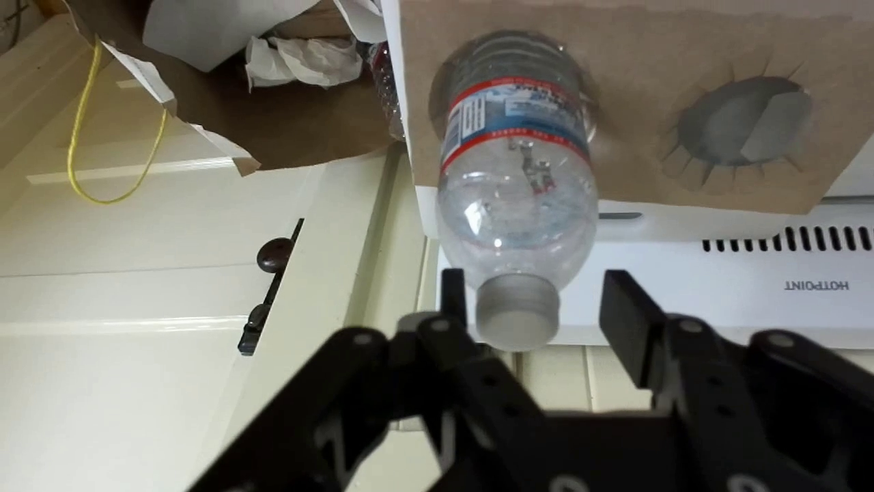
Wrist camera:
Prompt: In this picture, how far from the camera is the bottle, in mm? Just the number.
Response: 171

Prompt: Do you know how wide the bottle is, in mm? Just the number.
Response: 58

